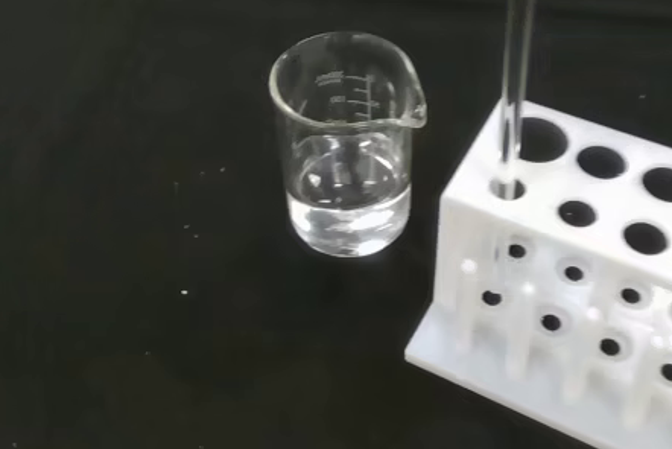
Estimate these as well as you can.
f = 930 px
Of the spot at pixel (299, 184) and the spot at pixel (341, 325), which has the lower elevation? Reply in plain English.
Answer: The spot at pixel (341, 325) is lower.
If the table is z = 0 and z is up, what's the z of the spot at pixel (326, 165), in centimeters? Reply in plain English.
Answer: Its height is 6.3 cm.
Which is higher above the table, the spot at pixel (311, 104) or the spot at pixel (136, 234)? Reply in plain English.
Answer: The spot at pixel (311, 104) is higher.
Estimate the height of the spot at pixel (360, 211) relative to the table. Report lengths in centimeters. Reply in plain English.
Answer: It's 3.3 cm up.
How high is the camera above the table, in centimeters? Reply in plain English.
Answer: It's 38.5 cm up.
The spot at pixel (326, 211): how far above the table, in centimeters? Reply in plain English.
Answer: It's 3.4 cm up.
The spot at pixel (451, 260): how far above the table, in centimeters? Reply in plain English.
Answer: It's 4.2 cm up.
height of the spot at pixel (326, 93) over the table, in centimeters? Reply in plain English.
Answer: Its height is 6.4 cm.
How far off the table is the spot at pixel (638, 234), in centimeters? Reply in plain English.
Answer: It's 8.0 cm up.
